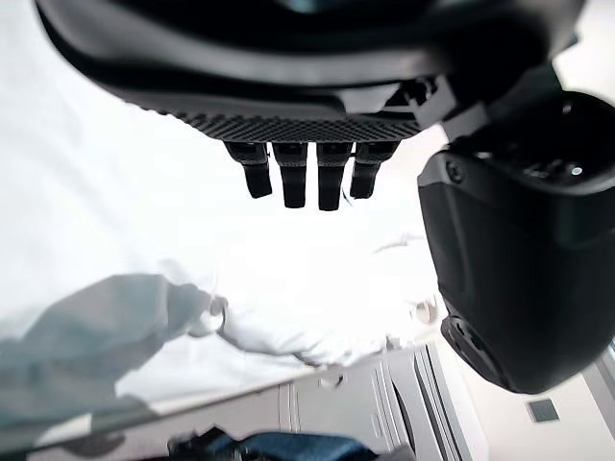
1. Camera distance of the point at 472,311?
7.7 cm
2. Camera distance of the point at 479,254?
6.5 cm
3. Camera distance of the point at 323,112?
6.8 cm
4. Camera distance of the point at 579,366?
6.8 cm
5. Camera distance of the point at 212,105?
6.4 cm
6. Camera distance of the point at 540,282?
5.6 cm
